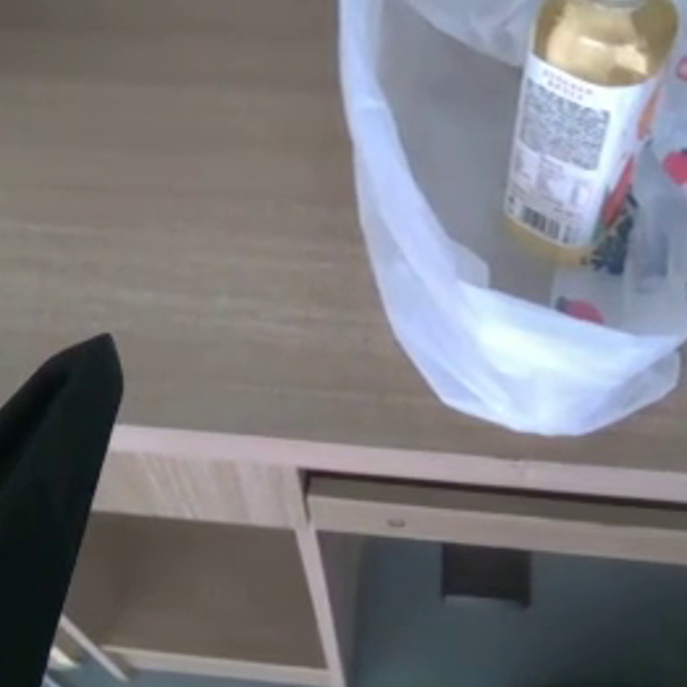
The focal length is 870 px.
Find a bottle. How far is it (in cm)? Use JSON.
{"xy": [609, 19], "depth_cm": 38.5}
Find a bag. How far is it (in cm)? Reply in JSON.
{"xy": [544, 352], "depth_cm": 37.2}
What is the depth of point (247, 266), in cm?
50.1
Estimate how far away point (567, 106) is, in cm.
41.8
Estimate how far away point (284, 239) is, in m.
0.512
